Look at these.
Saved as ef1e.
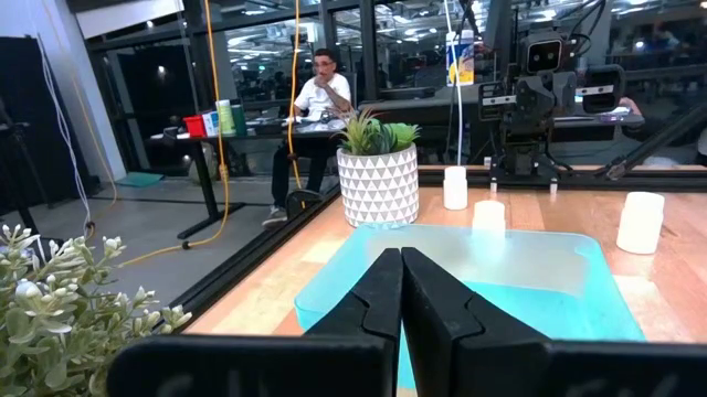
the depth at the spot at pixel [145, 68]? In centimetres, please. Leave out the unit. 372
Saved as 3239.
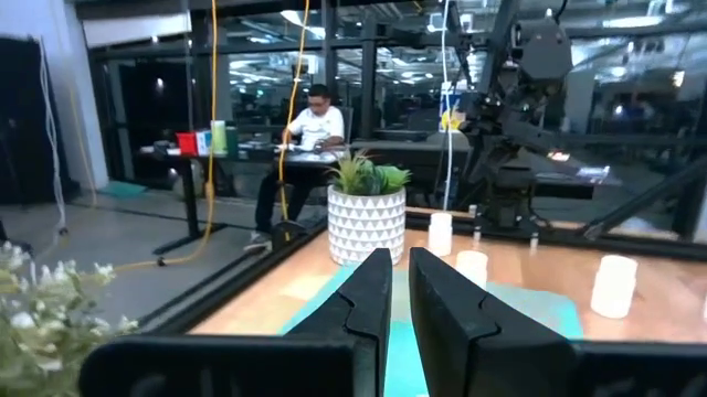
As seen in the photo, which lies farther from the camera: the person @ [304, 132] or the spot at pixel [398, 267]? person @ [304, 132]
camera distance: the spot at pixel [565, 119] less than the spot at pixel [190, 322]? No.
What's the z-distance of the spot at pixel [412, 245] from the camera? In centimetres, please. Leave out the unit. 69
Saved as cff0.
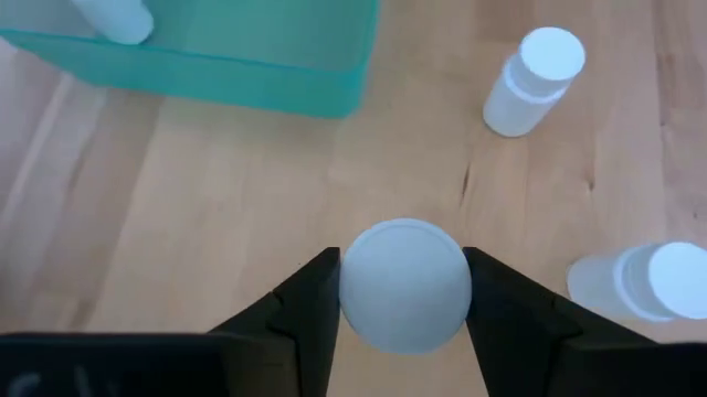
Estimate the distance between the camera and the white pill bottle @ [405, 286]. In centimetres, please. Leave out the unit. 9
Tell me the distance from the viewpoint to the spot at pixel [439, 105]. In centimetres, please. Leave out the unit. 27
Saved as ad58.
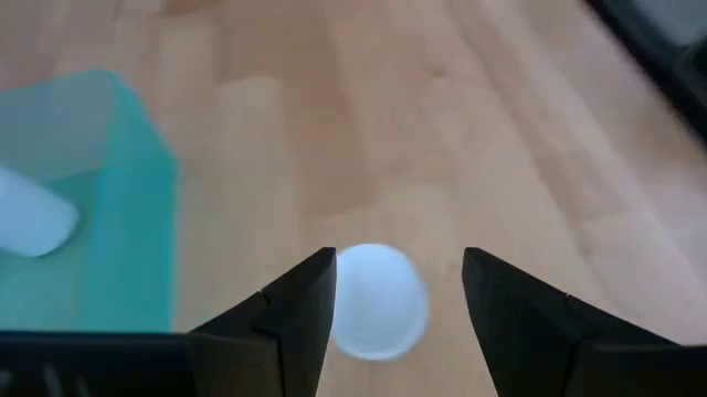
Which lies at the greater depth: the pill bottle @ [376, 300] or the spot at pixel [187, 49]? spot at pixel [187, 49]
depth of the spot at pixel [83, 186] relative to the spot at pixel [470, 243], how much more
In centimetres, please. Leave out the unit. 5
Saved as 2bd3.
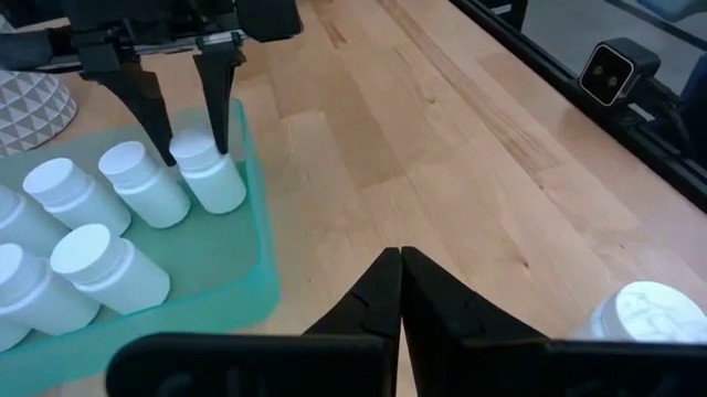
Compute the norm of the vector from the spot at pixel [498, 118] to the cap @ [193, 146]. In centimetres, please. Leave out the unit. 28
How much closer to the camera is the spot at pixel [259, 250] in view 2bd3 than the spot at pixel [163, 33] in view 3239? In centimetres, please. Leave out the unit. 334
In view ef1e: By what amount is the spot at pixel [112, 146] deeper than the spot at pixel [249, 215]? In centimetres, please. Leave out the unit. 103
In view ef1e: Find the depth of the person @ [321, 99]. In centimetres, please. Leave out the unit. 224
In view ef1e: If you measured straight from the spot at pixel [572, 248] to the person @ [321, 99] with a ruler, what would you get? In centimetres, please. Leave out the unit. 205
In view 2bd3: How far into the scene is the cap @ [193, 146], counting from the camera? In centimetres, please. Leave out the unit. 27
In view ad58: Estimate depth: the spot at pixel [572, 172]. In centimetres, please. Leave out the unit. 21
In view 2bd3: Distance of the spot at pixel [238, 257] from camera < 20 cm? No.
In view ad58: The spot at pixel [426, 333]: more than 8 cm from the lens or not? Yes.
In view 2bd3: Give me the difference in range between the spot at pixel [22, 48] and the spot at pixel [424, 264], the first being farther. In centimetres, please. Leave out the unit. 13
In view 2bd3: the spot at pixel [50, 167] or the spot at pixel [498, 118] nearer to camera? spot at pixel [50, 167]
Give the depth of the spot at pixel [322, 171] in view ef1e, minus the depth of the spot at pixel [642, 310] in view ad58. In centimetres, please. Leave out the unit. 219
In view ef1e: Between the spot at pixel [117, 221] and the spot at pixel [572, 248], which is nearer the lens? spot at pixel [572, 248]
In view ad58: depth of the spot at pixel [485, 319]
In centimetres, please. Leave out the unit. 9
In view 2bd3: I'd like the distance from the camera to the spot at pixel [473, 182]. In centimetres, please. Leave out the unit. 31
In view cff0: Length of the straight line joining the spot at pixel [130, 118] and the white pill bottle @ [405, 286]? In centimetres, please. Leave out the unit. 28
